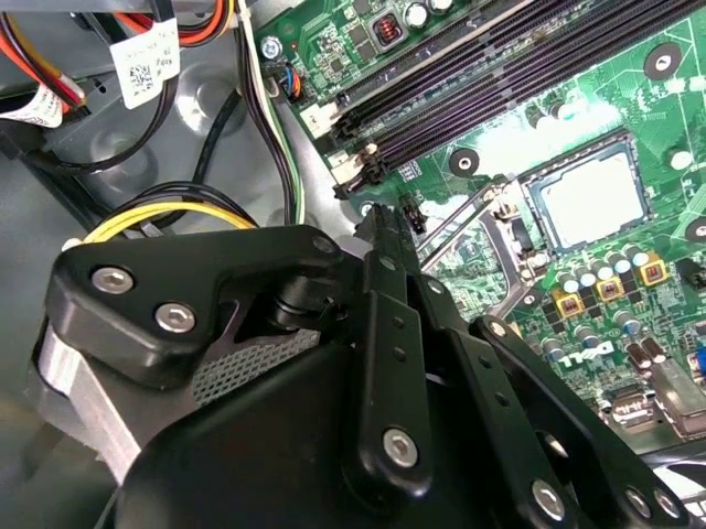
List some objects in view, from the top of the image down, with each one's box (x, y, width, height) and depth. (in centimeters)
1. green motherboard: [259, 0, 447, 410]; 17.7 cm
2. green motherboard: [257, 0, 212, 108]; 15.7 cm
3. white QR code tag: [110, 19, 70, 90]; 9.2 cm
4. white QR code tag: [0, 84, 63, 44]; 11.8 cm
5. yellow black cable bundle: [84, 202, 171, 42]; 13.0 cm

